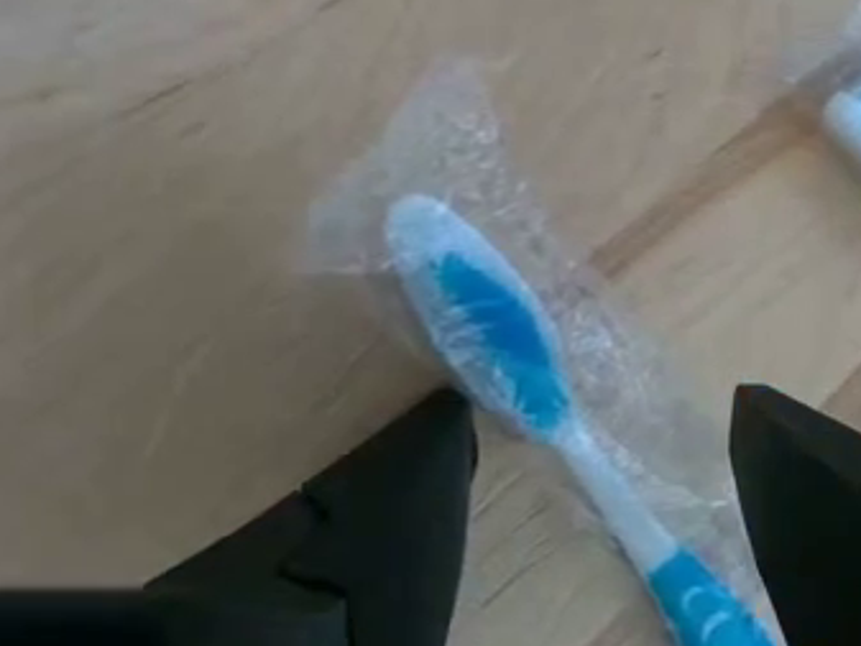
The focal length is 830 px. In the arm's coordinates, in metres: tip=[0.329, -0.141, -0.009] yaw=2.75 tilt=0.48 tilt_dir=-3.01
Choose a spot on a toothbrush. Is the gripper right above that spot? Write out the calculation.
Toothbrush: at (479, 310)
Spot straight below the gripper: (594, 412)
Offset right in the image ≈ -0.019 m
Offset up in the image ≈ 0.016 m
Image right, in the arm's axes = (cos(yaw), sin(yaw)) = (cos(2.75), sin(2.75)) = (-0.924, 0.382)
Image up, in the arm's axes = (-sin(yaw), cos(yaw)) = (-0.382, -0.924)
Move = offset right × image right + offset up × image up = -0.019 × (-0.924, 0.382) + 0.016 × (-0.382, -0.924) = (0.011, -0.022) m
Target = tip + move = (0.329, -0.141) + (0.011, -0.022) = (0.340, -0.163) m
Distance to move = √(0.011² + (-0.022)²) = 0.025 m
Lined up (within 0.02 m)? 0.025 ≥ 0.02, so no
